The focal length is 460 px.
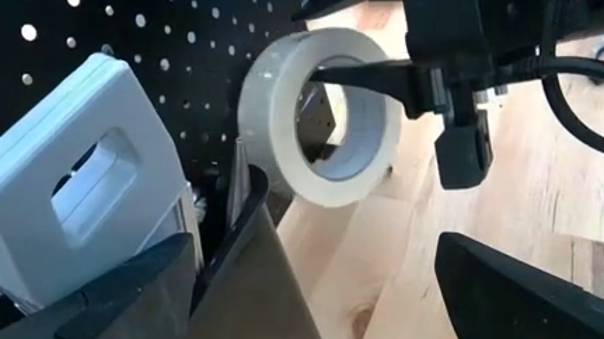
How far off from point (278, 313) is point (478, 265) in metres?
0.112

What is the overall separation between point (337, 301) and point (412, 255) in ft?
0.215

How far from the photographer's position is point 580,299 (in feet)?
0.241

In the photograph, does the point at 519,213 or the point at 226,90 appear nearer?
the point at 226,90

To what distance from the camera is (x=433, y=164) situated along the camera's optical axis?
1.287 feet

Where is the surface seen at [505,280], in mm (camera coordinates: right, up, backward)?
(36, -20, -82)

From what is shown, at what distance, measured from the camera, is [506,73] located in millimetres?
186

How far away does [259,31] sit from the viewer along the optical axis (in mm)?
301

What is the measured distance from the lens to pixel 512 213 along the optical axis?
0.342 metres

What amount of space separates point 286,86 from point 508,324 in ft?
0.644

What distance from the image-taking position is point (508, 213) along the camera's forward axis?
1.125 ft

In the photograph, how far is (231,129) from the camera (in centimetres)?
28.9

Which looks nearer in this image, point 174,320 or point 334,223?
point 174,320

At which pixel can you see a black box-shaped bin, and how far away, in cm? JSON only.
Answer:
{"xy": [258, 324], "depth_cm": 17.1}

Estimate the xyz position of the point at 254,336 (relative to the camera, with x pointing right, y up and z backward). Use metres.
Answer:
(-0.018, -0.063, -0.169)

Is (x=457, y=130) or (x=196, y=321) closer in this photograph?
(x=196, y=321)

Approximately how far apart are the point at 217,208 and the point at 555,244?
0.853 feet

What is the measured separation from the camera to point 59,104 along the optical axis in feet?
0.247
